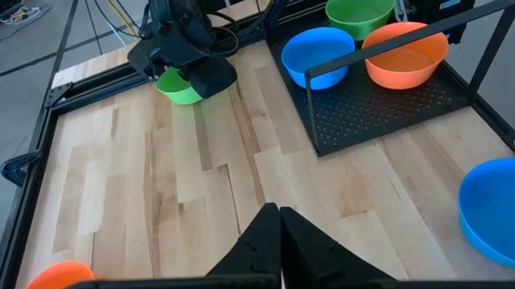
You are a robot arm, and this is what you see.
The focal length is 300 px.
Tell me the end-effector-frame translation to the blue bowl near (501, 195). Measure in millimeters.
The fingertips will meet the blue bowl near (501, 195) after a gripper-frame move of 274 mm to the right, 91 mm down and 212 mm forward.
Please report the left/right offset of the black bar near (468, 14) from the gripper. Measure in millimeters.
Should be 208 mm to the right.
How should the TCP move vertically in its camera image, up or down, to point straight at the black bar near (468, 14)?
It has to go up to point at the black bar near (468, 14).
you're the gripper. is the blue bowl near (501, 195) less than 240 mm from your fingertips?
No
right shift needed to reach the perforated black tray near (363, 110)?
Yes
